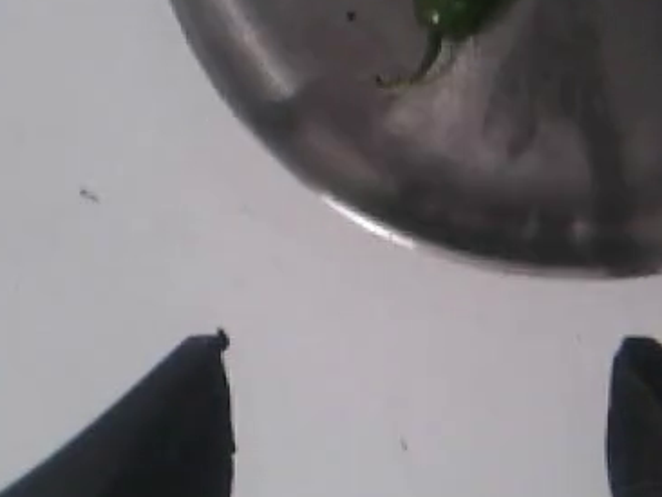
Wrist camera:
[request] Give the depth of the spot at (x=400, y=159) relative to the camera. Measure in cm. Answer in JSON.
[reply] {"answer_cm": 26.4}
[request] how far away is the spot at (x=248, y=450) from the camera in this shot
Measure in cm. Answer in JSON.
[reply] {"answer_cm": 27.9}
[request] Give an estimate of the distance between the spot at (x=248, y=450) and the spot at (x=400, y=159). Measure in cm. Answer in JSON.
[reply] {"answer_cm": 9.9}
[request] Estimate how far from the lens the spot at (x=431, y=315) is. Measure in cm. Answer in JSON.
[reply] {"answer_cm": 26.1}
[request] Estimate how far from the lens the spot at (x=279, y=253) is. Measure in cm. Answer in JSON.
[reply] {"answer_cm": 27.6}
